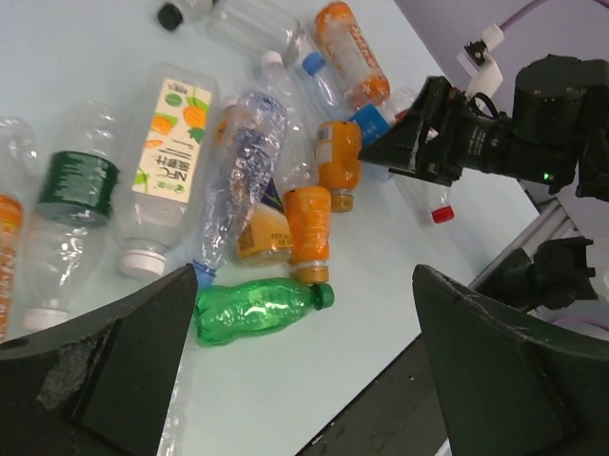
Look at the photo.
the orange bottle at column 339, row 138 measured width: 57mm
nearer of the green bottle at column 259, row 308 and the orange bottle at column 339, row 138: the green bottle
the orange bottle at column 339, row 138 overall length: 120mm
